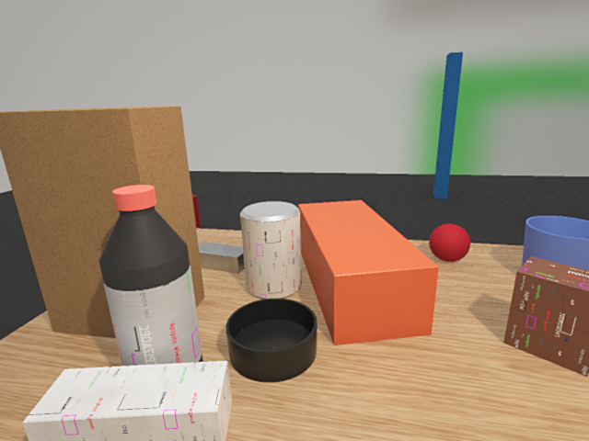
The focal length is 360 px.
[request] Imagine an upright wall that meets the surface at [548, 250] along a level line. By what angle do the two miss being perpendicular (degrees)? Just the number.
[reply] 86
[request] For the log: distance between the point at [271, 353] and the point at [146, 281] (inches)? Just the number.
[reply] 4.7
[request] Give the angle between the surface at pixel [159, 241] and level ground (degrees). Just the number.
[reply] 59
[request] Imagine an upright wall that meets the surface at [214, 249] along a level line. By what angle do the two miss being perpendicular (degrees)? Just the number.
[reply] 2
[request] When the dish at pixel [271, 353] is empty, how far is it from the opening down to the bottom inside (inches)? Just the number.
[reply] 1.0
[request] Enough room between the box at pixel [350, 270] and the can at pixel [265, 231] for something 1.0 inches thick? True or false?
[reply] False.
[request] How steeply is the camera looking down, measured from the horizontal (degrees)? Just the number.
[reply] 19
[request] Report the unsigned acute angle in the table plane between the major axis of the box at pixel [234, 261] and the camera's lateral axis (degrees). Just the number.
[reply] 21
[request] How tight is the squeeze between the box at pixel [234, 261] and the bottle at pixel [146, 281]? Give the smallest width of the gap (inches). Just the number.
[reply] 6.5
